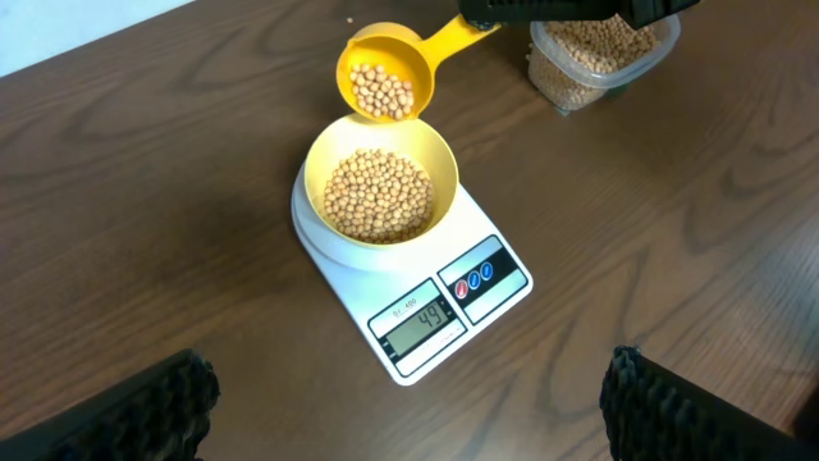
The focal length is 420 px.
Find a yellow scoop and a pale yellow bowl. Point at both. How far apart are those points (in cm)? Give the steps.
Yellow scoop: pixel (385, 44), depth ≈ 28.3 cm
Pale yellow bowl: pixel (407, 138), depth ≈ 35.3 cm
Offset in the image plane ≈ 5.1 cm
Depth offset = 35.3 − 28.3 = 7.0 cm
Straight-line distance = √(offset in the image plane² + depth offset²) = √(5.1² + 7.0²) = 8.7 cm
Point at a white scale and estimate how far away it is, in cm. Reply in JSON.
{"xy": [425, 292], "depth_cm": 35.4}
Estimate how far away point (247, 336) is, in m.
0.345
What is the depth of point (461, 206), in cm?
38.7
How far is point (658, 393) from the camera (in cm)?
8.1
